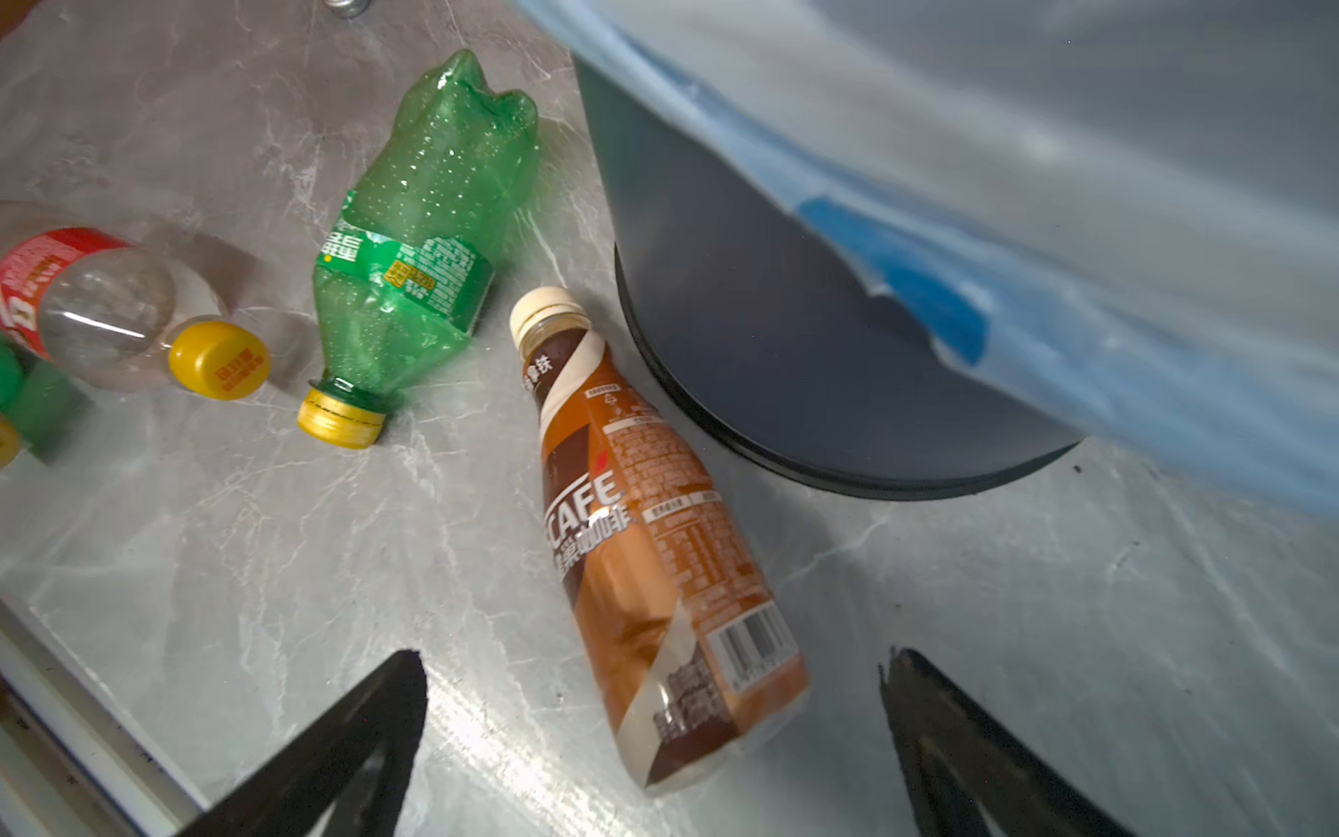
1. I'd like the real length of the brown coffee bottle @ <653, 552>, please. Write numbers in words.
Fifteen centimetres.
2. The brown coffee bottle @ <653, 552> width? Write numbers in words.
Five centimetres.
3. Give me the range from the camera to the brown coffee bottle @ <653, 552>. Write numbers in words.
Thirteen centimetres.
